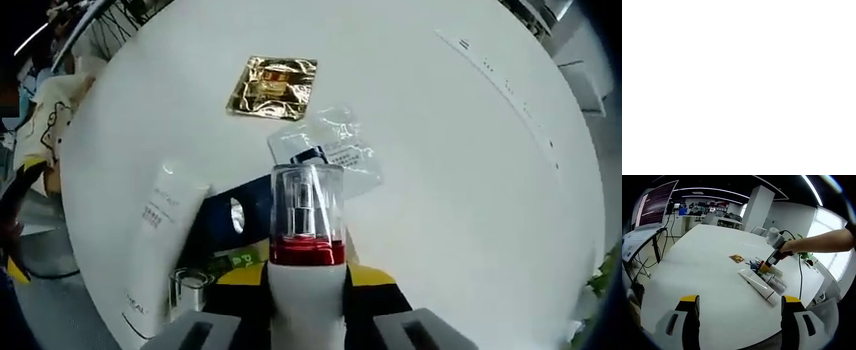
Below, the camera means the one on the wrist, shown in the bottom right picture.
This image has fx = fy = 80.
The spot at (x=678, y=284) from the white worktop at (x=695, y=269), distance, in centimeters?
approximately 9 centimeters

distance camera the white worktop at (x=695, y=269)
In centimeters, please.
approximately 25 centimeters

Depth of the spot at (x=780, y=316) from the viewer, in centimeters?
approximately 19 centimeters

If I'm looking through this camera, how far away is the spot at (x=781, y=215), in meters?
approximately 2.59 meters

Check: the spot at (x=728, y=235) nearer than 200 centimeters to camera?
yes

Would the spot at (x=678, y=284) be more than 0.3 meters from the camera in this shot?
no

